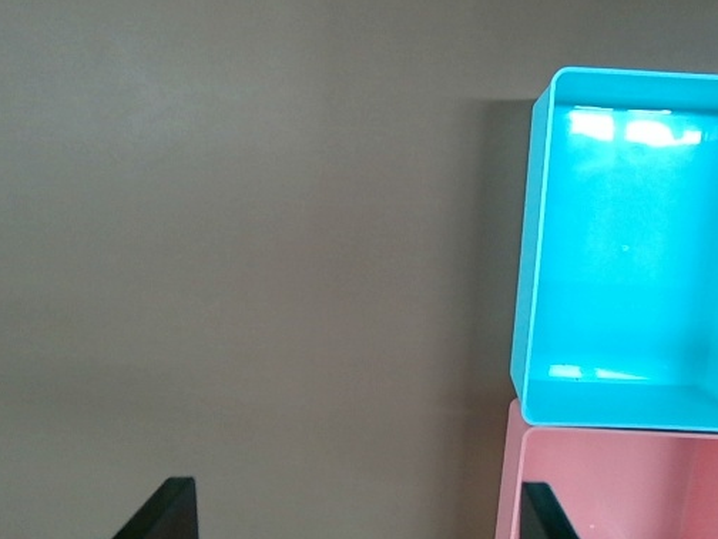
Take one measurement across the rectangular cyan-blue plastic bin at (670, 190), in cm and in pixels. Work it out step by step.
Actual size ≈ 32.1 cm
Edge pixels: (653, 428), (683, 75)
Apparent size = √((683 − 653)² + (428 − 75)²) = 354 px
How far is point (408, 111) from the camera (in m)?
0.562
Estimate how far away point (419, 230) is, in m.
0.584
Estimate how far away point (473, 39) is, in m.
0.550
